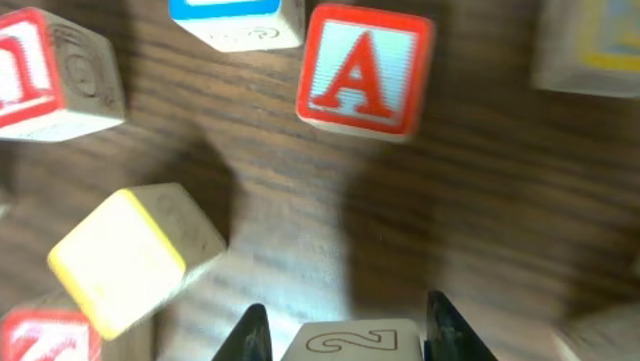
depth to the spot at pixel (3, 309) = 6.2in
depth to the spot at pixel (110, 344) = 4.9in
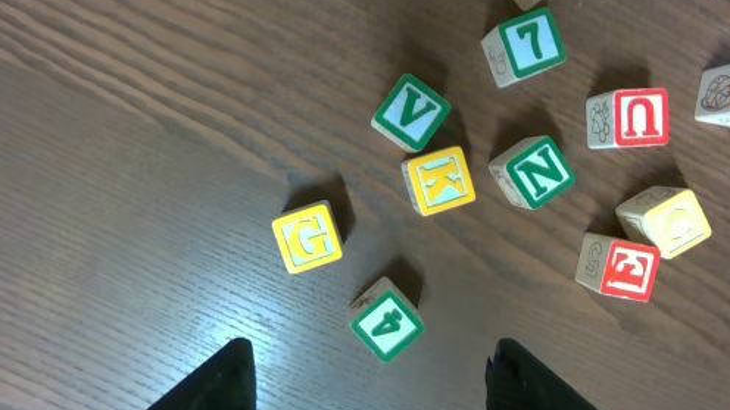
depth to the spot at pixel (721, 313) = 11.6in
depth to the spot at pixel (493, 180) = 11.0in
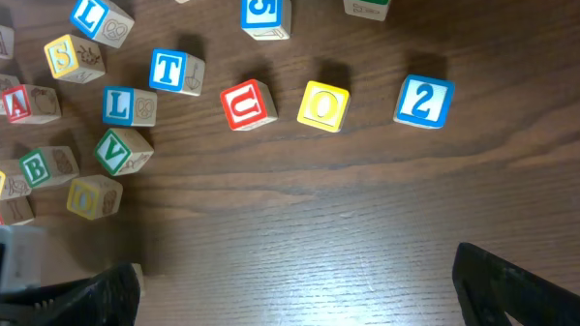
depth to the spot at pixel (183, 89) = 9.6in
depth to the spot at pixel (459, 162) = 9.0in
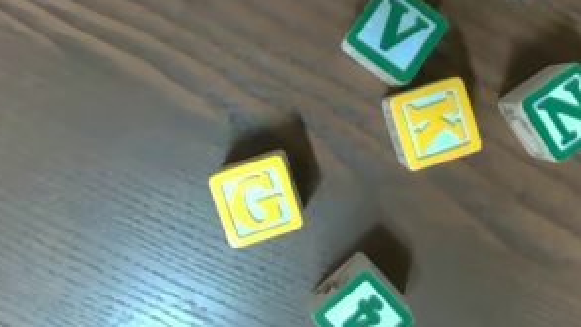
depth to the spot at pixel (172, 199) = 11.1in
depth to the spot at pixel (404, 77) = 9.6in
